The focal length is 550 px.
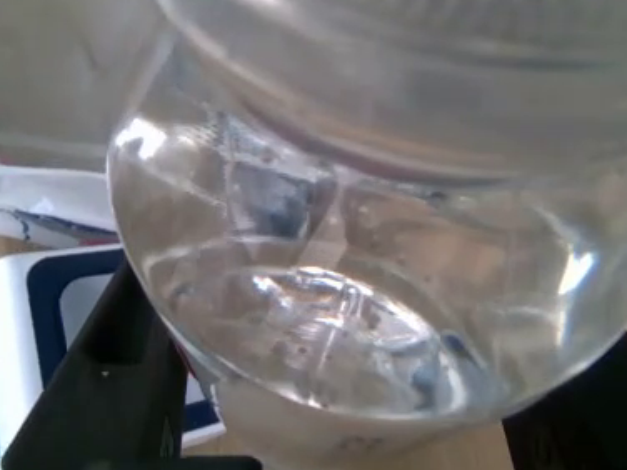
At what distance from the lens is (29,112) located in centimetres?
32.6

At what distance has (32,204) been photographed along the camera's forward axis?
251 mm

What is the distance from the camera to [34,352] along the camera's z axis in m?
0.234

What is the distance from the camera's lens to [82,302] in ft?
0.822

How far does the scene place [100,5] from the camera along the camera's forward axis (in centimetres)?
34.3

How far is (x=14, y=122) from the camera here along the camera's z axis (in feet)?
1.057

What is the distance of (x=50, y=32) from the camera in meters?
0.327

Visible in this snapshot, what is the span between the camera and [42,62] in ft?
1.067

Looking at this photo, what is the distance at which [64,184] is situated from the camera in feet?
0.839

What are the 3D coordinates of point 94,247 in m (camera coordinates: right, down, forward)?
(-0.112, 0.006, 0.272)
